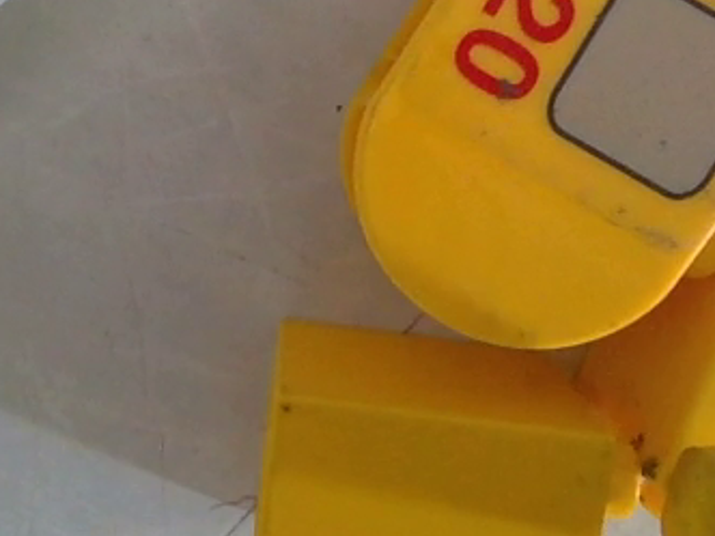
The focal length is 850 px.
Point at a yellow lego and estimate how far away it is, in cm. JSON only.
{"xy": [444, 481], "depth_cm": 9.4}
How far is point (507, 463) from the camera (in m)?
0.093
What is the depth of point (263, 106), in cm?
12.2
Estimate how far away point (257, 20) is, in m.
0.121
